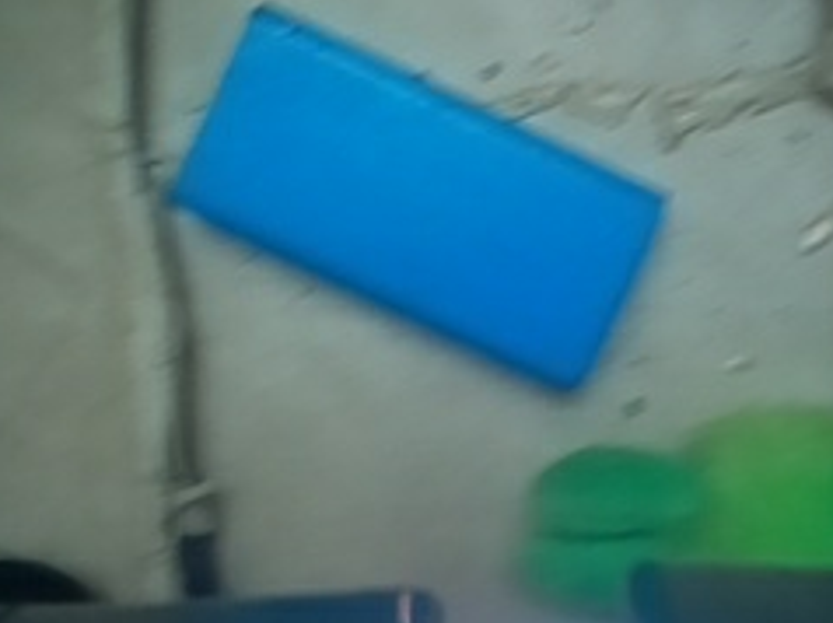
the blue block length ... 6.3 cm.
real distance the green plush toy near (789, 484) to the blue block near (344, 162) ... 7.6 cm.
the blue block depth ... 15.9 cm.
